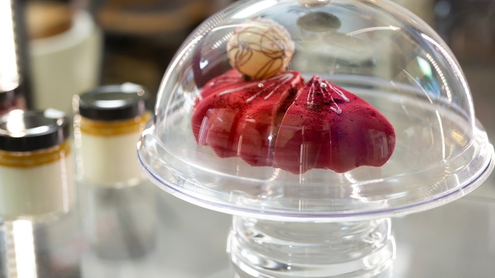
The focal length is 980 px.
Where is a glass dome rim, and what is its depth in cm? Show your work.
Position in the image: (334, 217)
Endpoints: (160, 188), (491, 171)
Size in pixels = √((491 - 160)² + (188 - 171)²) = 331 px
Actual size ≈ 24.2 cm
Depth = focal length · actual size / size in pixels = 980 · 24.2 / 331 = 71.6 cm
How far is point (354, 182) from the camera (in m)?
0.723
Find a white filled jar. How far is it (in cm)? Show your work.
Position in the image: (31, 165)
Endpoints: (28, 112), (34, 219)
Size in pixels = √((34 - 28)² + (219 - 112)²) = 107 px
Actual size ≈ 9.5 cm
Depth = focal length · actual size / size in pixels = 980 · 9.5 / 107 = 87.0 cm
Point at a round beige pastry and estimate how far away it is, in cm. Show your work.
Position in the image: (259, 48)
Endpoints: (227, 52), (293, 44)
Size in pixels = √((293 - 227)² + (52 - 44)²) = 66 px
Actual size ≈ 5.3 cm
Depth = focal length · actual size / size in pixels = 980 · 5.3 / 66 = 78.7 cm
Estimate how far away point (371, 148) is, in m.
0.729
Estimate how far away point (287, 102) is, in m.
0.752
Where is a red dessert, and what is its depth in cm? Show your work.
Position in the image: (290, 124)
Endpoints: (195, 108), (394, 140)
Size in pixels = √((394 - 195)² + (140 - 108)²) = 202 px
Actual size ≈ 15.2 cm
Depth = focal length · actual size / size in pixels = 980 · 15.2 / 202 = 73.7 cm
